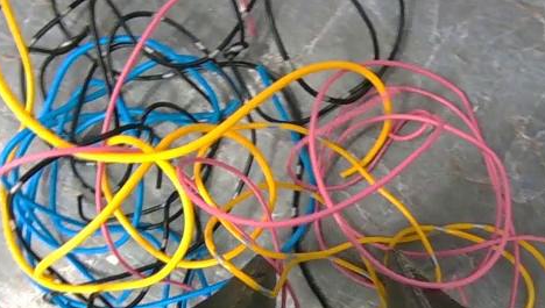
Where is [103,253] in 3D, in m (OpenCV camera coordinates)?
(-0.059, 0.036, 0.183)

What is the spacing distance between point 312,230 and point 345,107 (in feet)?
0.129

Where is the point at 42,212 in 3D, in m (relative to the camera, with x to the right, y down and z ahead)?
(-0.079, 0.021, 0.184)

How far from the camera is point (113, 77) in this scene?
0.164 meters

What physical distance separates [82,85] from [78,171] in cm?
2.9

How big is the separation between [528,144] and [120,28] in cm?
12.6

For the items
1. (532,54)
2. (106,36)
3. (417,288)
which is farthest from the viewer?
(106,36)

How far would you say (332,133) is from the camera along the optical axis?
0.148 m

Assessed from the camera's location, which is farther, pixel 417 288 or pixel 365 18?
pixel 365 18

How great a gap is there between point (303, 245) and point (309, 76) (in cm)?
5.2

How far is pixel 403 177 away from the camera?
143 millimetres

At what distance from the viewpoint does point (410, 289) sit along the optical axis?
0.346ft

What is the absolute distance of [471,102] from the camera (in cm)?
13.4

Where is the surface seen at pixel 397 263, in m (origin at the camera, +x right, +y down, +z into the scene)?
(0.033, 0.029, 0.128)

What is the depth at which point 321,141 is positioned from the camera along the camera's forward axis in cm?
14.7

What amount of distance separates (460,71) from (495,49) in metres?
0.010

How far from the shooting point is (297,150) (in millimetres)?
151

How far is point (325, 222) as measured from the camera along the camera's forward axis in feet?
0.501

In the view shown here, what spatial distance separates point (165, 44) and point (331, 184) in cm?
6.6

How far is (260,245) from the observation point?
159 mm

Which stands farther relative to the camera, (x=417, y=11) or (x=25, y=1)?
(x=25, y=1)

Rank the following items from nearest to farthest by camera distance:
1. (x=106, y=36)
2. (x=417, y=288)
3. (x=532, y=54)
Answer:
(x=417, y=288) < (x=532, y=54) < (x=106, y=36)
